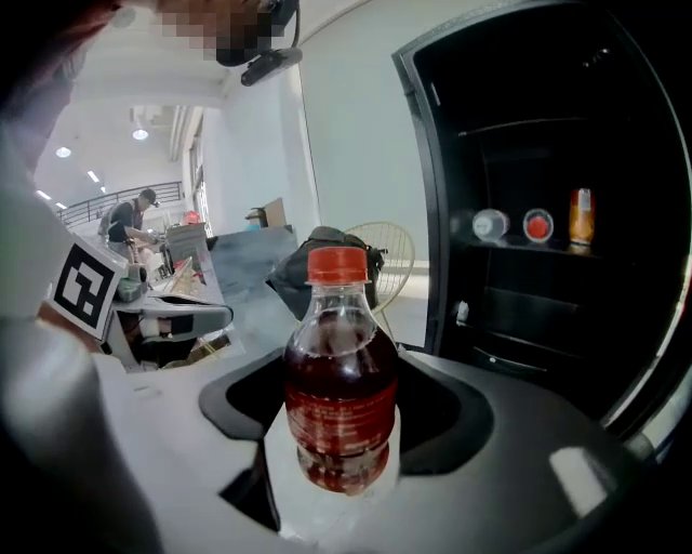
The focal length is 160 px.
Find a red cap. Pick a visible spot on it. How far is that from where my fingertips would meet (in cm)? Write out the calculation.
Where the fingertips would meet: pixel (334, 348), depth ≈ 10.7 cm
Red cap: pixel (336, 264), depth ≈ 8.5 cm
Forward = object depth - fingertip depth = 8.5 - 10.7 = -2.2 cm
Right of the fingertips ≈ 0.3 cm
Down from the fingertips ≈ -5.7 cm
Straight-line distance = √(forward² + right² + down²) = √((-2.2)² + 0.3² + (-5.7)²) = 6.1 cm
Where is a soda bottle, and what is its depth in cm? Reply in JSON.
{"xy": [338, 378], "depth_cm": 7.3}
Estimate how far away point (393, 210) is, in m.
0.871
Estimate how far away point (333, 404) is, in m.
0.072
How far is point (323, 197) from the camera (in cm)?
110.8
